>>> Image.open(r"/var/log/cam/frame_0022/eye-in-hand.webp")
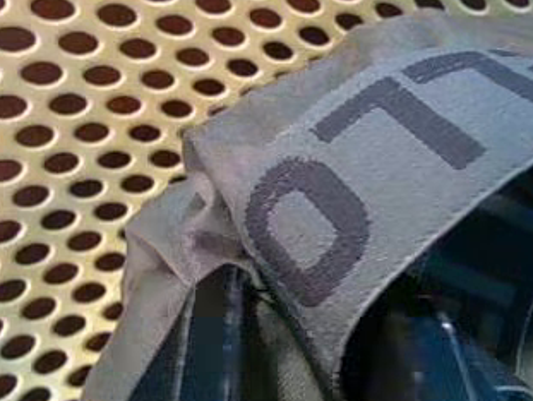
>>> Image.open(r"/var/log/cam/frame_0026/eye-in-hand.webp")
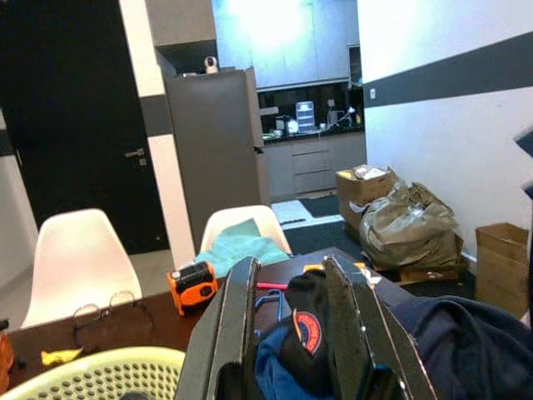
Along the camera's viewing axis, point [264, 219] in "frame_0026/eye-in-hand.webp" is 121 cm out.
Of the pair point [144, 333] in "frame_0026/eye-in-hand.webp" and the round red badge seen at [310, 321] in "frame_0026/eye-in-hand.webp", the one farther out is point [144, 333] in "frame_0026/eye-in-hand.webp".
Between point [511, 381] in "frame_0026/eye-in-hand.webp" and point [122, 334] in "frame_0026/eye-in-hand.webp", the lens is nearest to point [511, 381] in "frame_0026/eye-in-hand.webp".
